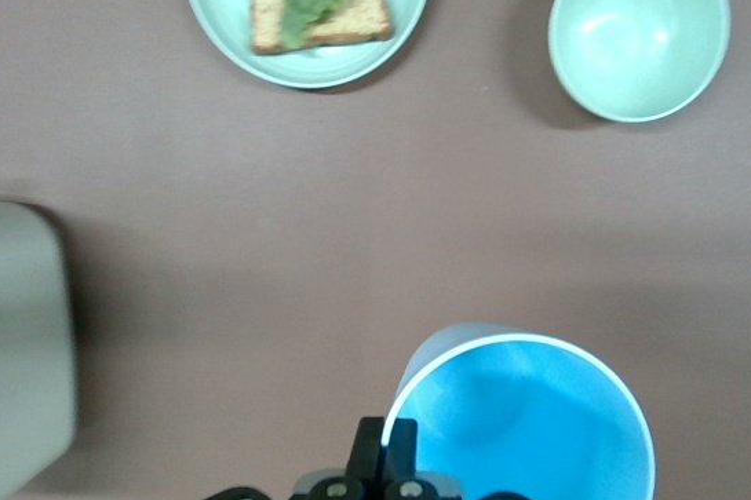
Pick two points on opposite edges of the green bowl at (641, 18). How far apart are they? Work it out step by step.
True size ≈ 13.7 cm
Opposite edges: (549, 28), (729, 28)
Apparent size = 729 − 549 = 180 px
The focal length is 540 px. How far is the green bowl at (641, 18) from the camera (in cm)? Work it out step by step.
Depth = focal length × true size / apparent size = 540 × 13.7 / 180 = 41.1 cm
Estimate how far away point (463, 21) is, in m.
0.453
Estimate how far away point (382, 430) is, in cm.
15.1
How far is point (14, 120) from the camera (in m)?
0.467
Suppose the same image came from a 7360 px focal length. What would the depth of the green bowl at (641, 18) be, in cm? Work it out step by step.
Depth = focal length × true size / apparent size = 7360 × 13.7 / 180 = 560.2 cm
